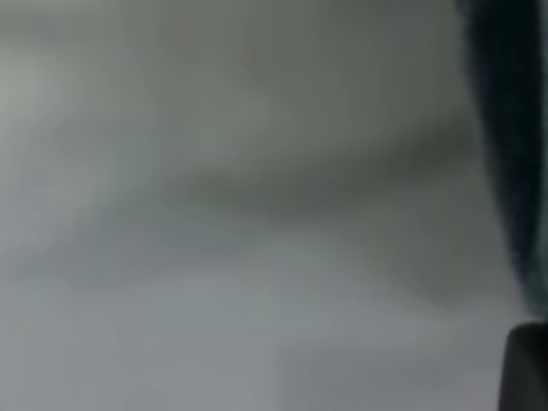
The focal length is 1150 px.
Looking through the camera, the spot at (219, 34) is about 138 mm away.
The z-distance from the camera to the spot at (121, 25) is 136 mm.
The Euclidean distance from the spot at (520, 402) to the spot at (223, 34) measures 53 mm.
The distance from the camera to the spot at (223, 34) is 138 mm.
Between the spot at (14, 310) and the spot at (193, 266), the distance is 24 mm.
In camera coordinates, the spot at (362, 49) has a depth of 141 mm.
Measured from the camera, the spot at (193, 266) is 148 mm away.
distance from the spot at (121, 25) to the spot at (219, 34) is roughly 12 mm
